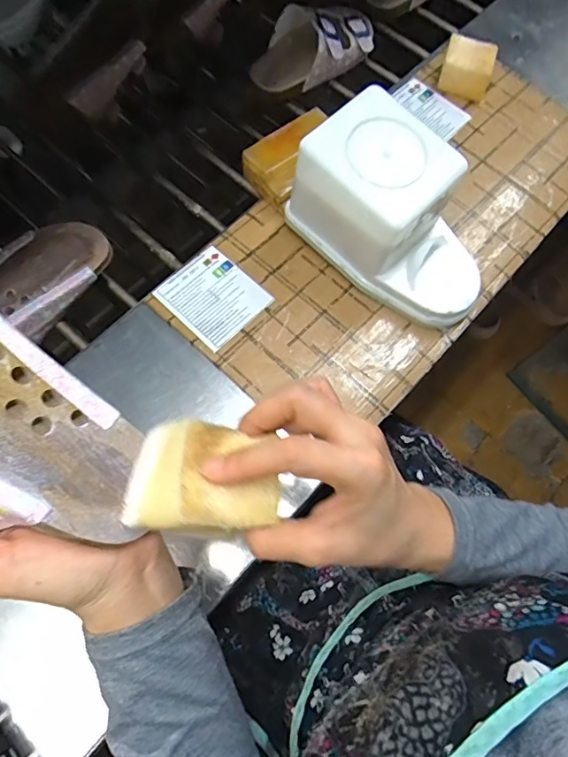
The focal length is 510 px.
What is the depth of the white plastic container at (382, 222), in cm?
44.2
